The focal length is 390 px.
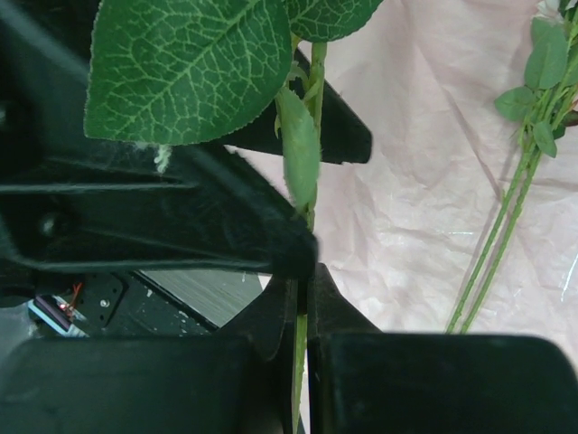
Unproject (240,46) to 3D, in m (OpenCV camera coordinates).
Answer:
(-0.009, -0.033, 0.078)

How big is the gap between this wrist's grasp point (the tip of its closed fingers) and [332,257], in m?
0.28

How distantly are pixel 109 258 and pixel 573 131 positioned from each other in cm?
42.2

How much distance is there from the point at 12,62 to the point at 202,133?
48 mm

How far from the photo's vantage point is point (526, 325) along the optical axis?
35.5 centimetres

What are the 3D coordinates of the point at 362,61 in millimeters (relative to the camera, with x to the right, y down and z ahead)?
(82, -171, 430)

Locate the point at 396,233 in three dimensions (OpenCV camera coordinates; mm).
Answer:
(115, 18, 408)

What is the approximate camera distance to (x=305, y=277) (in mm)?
107

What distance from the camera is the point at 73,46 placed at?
81 millimetres

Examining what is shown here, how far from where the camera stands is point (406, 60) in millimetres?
424

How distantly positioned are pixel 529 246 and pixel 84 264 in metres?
0.38

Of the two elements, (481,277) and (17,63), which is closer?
(17,63)

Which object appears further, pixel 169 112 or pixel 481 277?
pixel 481 277

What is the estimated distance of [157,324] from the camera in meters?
0.50

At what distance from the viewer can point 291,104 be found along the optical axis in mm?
95

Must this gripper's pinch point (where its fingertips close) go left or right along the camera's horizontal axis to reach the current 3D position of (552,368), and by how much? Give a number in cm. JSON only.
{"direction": "right", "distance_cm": 1.7}

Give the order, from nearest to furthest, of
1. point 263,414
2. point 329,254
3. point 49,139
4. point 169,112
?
point 263,414, point 169,112, point 49,139, point 329,254

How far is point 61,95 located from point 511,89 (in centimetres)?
41.6

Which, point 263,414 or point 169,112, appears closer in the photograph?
point 263,414

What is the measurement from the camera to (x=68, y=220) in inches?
4.45

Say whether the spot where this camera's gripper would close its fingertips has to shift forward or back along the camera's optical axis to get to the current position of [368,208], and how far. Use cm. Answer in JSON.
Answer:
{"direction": "forward", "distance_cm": 27.0}

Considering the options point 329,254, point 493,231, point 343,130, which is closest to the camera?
point 343,130

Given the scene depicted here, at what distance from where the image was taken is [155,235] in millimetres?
108

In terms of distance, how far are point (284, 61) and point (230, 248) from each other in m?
0.05

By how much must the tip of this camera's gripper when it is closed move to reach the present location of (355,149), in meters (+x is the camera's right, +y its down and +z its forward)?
(0.021, -0.046, 0.004)

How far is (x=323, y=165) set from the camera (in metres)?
0.44

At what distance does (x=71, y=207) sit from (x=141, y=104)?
0.05 m
